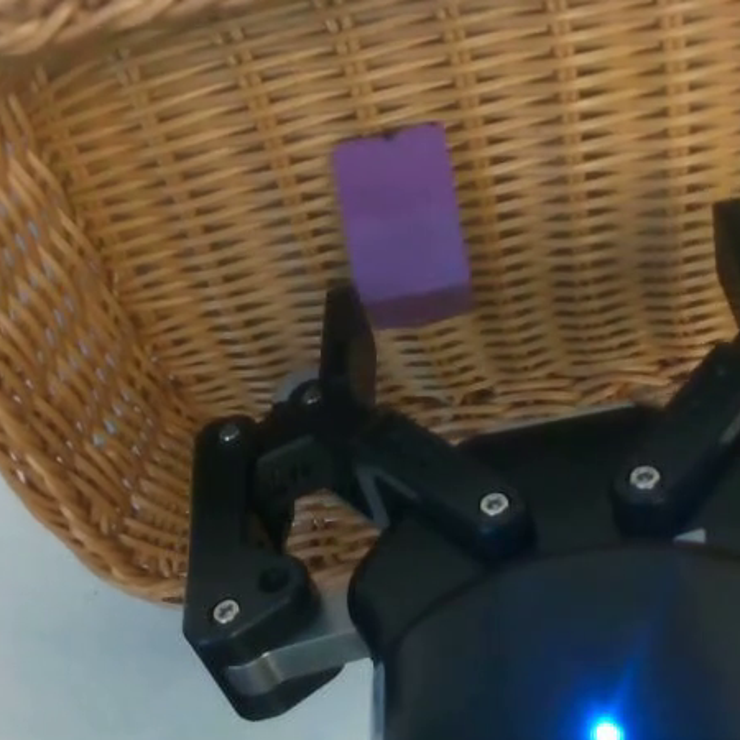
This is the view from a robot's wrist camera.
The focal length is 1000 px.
Side to side, the width of the purple triangular block is about 31 mm.
The image puts the purple triangular block at a depth of 261 mm.
